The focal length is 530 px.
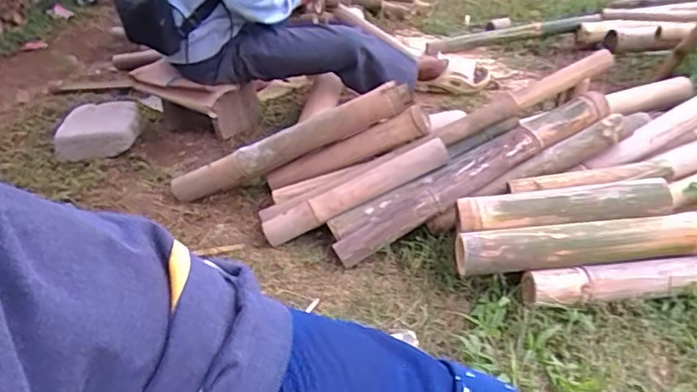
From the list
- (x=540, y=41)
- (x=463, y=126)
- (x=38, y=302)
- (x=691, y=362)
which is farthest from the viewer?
(x=540, y=41)

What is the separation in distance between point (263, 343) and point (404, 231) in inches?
31.81

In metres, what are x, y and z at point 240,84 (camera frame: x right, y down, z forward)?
(-0.302, -0.314, 1.504)

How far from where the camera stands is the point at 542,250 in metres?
0.89

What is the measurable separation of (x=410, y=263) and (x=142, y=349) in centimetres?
83.7

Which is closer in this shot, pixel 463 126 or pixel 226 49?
pixel 463 126

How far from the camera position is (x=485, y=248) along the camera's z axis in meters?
0.90

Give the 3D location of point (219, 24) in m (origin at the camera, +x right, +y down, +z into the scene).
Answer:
(-0.334, -0.443, 1.382)

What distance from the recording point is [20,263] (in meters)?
0.18

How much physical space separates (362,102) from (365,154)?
4.61 inches

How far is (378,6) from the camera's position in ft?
7.74

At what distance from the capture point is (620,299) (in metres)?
0.89

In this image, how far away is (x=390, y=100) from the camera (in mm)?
1153

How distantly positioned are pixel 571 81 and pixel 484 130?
7.82 inches

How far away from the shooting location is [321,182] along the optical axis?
1183mm

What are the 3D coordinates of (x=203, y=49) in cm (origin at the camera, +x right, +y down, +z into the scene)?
(-39.0, -39.4, 143.6)

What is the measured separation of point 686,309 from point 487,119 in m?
0.50

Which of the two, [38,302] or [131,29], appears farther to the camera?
[131,29]

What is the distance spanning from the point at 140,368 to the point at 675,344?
89.5 centimetres

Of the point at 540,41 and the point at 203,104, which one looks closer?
the point at 203,104

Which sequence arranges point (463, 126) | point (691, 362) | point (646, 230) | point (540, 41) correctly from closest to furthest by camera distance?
point (691, 362), point (646, 230), point (463, 126), point (540, 41)

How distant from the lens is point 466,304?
95.1 centimetres

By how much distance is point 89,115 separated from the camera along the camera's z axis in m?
1.60
